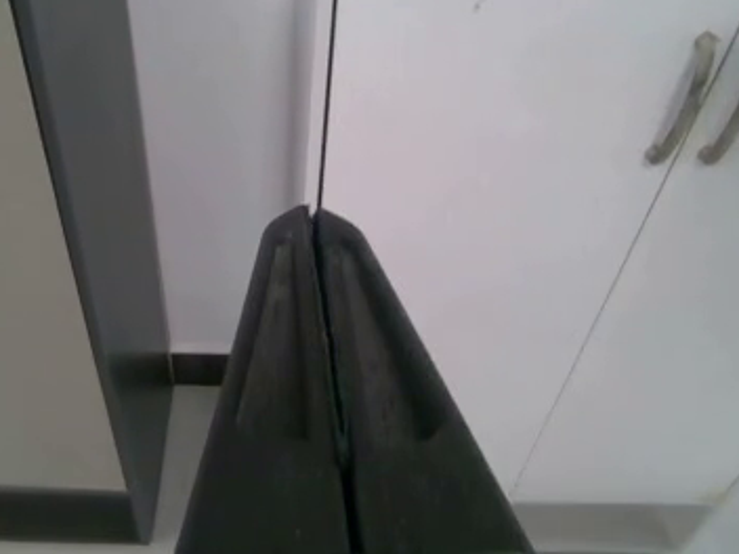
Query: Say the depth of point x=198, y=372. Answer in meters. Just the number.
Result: 0.955
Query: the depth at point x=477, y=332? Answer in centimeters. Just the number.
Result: 56.1
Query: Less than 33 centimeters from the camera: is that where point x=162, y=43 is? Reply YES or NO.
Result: NO
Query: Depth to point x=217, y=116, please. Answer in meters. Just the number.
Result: 0.690
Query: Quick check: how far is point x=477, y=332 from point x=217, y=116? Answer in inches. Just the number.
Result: 13.4
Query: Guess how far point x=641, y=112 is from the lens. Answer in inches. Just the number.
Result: 17.2
